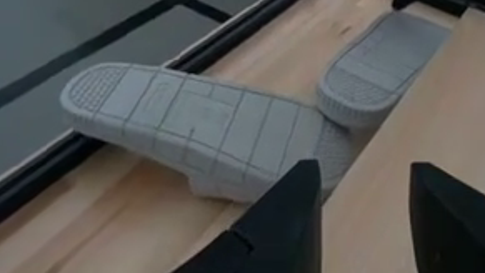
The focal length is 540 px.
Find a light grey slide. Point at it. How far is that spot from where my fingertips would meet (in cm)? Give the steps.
Where the fingertips would meet: at (367, 192), depth ≈ 11.0 cm
Light grey slide: at (230, 134), depth ≈ 44.7 cm
Forward = object depth - fingertip depth = 44.7 - 11.0 = 33.7 cm
Right of the fingertips ≈ -8.1 cm
Down from the fingertips ≈ 1.1 cm
Total distance = sqrt(forward^2 + right^2 + down^2) = sqrt(33.7^2 + (-8.1)^2 + 1.1^2) = 34.7 cm
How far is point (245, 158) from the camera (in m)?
0.43
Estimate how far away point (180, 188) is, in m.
0.47
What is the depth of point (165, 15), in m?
2.27
